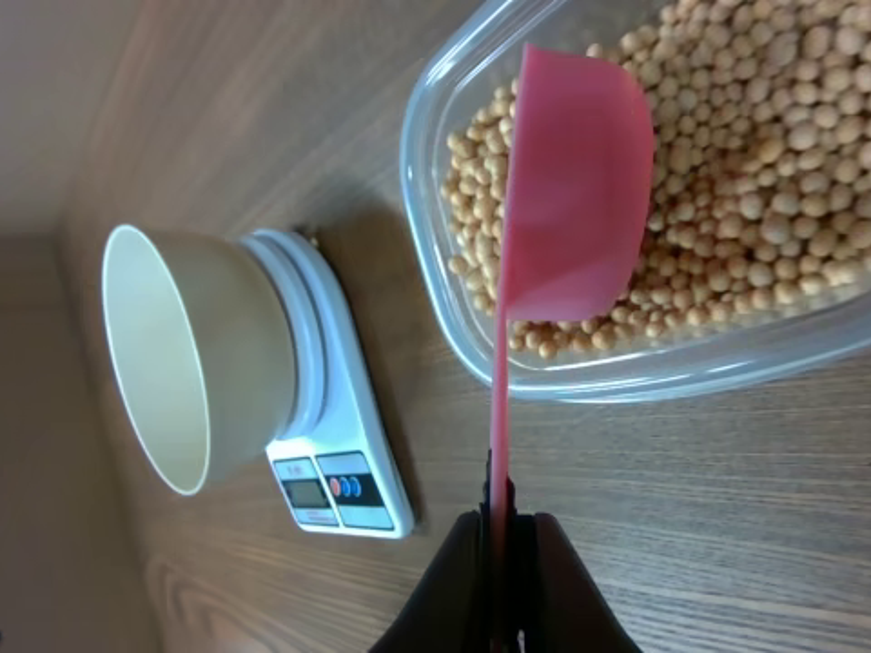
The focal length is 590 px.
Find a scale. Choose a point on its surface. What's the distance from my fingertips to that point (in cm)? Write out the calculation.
Where the fingertips would meet: at (508, 541), depth ≈ 9.5 cm
Scale: at (331, 463), depth ≈ 39.3 cm
Ahead = object depth - fingertip depth = 39.3 - 9.5 = 29.8 cm
Right of the fingertips ≈ -11.9 cm
Down from the fingertips ≈ 5.7 cm
Total distance = √(ahead² + right² + down²) = √(29.8² + (-11.9)² + 5.7²) = 32.6 cm
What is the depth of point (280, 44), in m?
0.380
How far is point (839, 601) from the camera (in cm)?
20.2
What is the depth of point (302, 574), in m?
0.512
